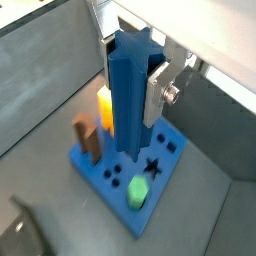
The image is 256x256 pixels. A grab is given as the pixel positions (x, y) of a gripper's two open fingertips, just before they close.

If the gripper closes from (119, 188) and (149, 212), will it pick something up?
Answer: Yes

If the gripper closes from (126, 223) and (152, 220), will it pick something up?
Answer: No

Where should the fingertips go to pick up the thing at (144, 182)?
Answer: [[123, 187], [150, 200]]

